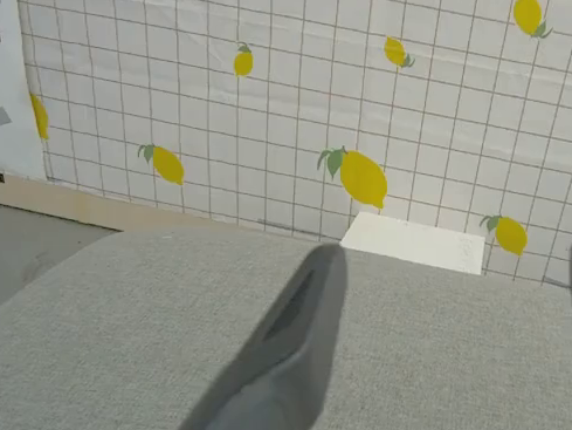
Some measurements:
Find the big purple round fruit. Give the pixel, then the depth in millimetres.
I can't tell, because I don't see any big purple round fruit.

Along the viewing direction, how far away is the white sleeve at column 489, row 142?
I don't see a white sleeve.

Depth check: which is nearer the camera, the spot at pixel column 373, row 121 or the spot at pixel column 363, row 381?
Of the spot at pixel column 373, row 121 and the spot at pixel column 363, row 381, the lower depth value goes to the spot at pixel column 363, row 381.

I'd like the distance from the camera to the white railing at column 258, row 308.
I can't answer that: there isn't a white railing in the photo.

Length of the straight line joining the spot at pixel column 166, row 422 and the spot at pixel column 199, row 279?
The estimated distance from the spot at pixel column 199, row 279 to the spot at pixel column 166, row 422 is 132 millimeters.

